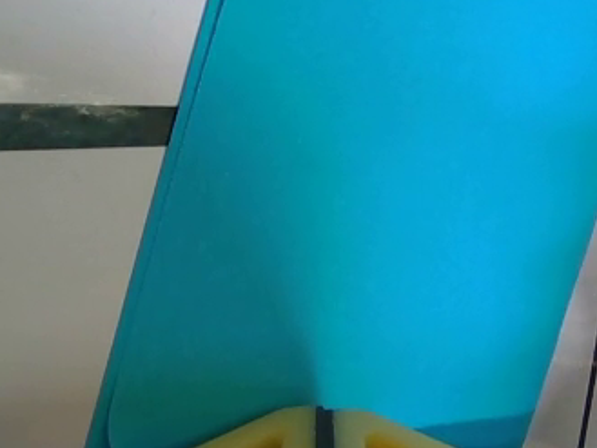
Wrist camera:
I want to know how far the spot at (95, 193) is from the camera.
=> About 6.8 centimeters from the camera.
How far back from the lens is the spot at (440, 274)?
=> Looks like 11.0 centimeters.
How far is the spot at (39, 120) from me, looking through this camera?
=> 6.2 centimeters, roughly.
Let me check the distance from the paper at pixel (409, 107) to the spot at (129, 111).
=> I get 4.2 centimeters.
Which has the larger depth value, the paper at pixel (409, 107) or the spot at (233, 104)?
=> The paper at pixel (409, 107) is further.
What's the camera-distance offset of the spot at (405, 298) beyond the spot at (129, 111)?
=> 3.7 centimeters, approximately.
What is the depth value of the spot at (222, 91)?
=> It's 7.5 centimeters away.
